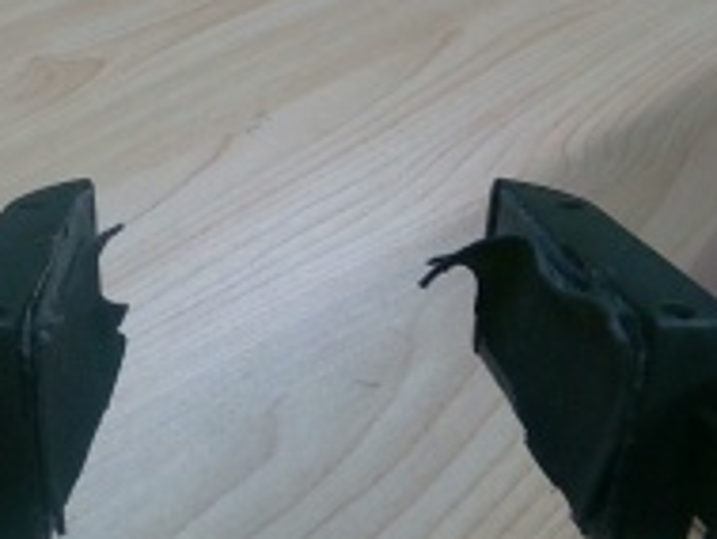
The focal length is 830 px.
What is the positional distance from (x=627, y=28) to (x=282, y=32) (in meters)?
0.15

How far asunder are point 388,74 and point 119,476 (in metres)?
0.19

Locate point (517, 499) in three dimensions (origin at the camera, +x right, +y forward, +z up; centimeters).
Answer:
(4.2, 23.5, -6.3)

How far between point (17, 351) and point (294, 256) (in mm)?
199

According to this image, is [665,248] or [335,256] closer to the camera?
[335,256]

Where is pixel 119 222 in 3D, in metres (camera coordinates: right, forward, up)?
(-0.081, 0.270, 0.016)

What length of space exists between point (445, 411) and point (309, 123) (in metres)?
0.12

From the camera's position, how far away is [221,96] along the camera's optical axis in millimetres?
311

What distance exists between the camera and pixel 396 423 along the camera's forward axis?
24.2 cm

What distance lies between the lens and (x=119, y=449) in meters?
0.22

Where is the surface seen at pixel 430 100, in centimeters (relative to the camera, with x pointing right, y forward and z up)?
(2.6, 32.5, 6.5)

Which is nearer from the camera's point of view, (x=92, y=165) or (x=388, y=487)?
(x=388, y=487)

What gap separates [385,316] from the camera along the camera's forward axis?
0.864ft

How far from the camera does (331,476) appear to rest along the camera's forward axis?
230 millimetres

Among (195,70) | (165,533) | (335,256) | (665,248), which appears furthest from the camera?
(195,70)

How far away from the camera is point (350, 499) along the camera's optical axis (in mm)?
227

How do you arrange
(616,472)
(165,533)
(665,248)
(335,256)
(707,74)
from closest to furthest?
1. (616,472)
2. (165,533)
3. (335,256)
4. (665,248)
5. (707,74)

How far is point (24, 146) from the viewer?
0.28 metres

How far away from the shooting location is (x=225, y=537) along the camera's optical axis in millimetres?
216

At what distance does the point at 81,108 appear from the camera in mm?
297

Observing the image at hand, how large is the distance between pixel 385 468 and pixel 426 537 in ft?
0.07

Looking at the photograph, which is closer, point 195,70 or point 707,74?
point 195,70

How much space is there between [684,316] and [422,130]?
0.24 meters
